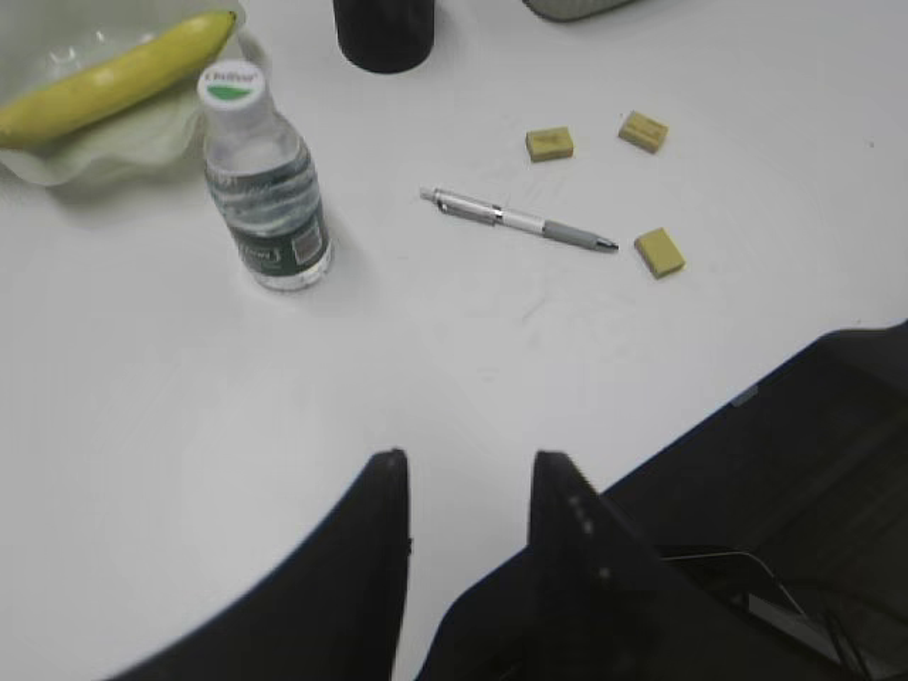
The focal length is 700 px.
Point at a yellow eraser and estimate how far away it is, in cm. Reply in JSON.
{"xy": [657, 247], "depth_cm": 49.5}
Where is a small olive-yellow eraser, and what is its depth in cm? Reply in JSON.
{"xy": [641, 131], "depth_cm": 53.5}
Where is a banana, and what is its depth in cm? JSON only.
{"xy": [118, 84], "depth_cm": 50.0}
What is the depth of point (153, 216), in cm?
49.8
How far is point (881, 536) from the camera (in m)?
1.15
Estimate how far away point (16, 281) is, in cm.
47.2
